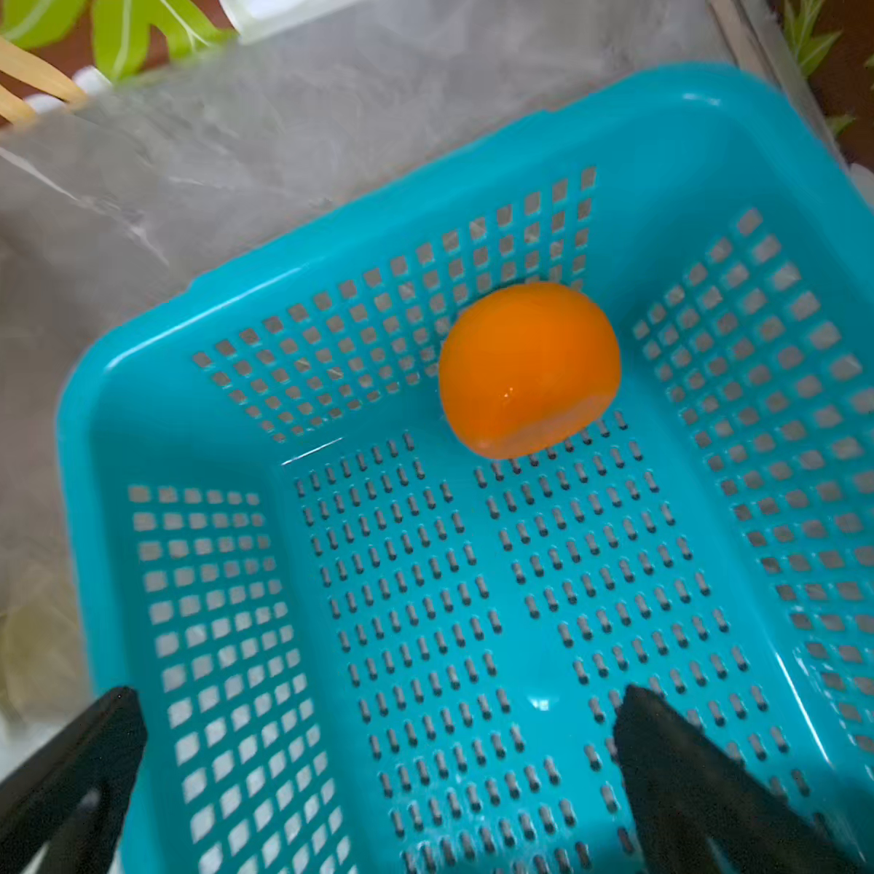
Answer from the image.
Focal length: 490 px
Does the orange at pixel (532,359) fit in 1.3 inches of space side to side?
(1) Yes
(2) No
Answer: 2
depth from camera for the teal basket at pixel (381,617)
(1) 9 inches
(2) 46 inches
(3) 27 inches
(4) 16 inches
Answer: 1
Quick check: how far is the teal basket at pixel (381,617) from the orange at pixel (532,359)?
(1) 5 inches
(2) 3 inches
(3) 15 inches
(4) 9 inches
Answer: 1
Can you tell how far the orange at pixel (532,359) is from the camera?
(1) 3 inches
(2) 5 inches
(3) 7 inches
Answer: 3
